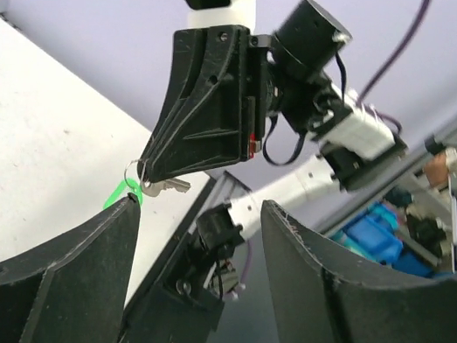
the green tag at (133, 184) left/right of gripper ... Left.
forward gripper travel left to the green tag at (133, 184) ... 4.4 cm.
